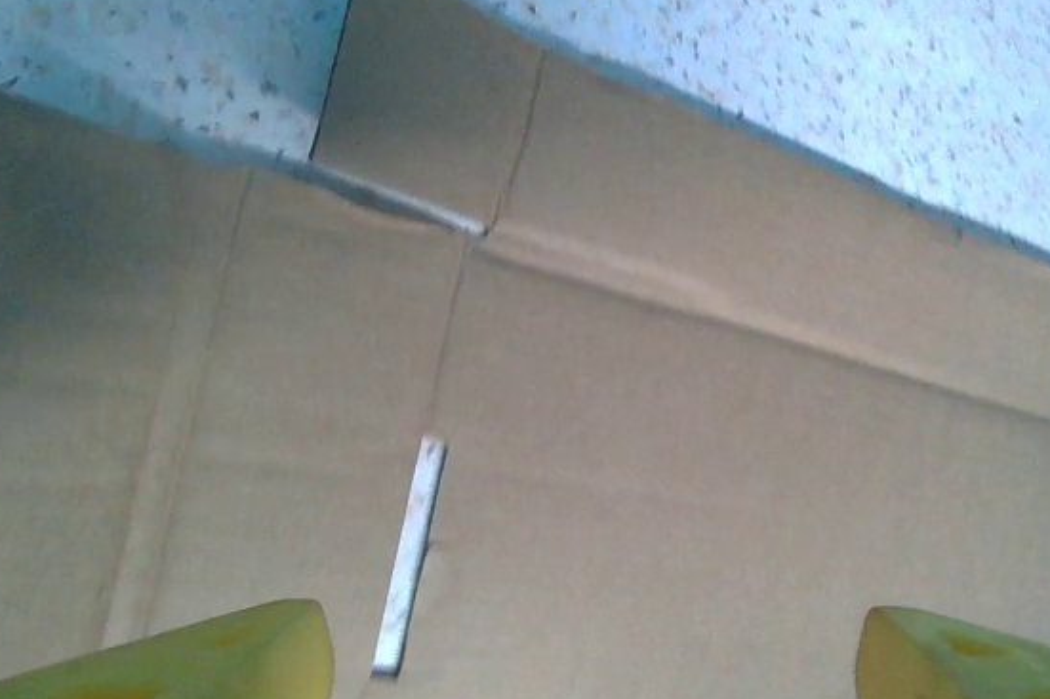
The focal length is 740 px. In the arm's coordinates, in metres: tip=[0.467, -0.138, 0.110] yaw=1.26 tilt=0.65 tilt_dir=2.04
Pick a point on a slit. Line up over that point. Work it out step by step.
Slit: pixel (410, 555)
Spot straight below the gripper: (406, 503)
Gap right in the picture ≈ 0.001 m
Gap up in the picture ≈ -0.013 m
Picture right, in the arm's axes = (cos(yaw), sin(yaw)) = (cos(1.26), sin(1.26)) = (0.306, 0.952)
Picture up, in the arm's axes = (-sin(yaw), cos(yaw)) = (-0.952, 0.306)
Move = gap right × picture right + gap up × picture up = 0.001 × (0.306, 0.952) + (-0.013) × (-0.952, 0.306) = (0.013, -0.003) m
New position = tip + move = (0.467, -0.138) + (0.013, -0.003) = (0.480, -0.141) m
Distance to move = √(0.013² + (-0.003)²) = 0.013 m
Lined up before moving (within 0.02 m)? 0.013 < 0.02, so yes
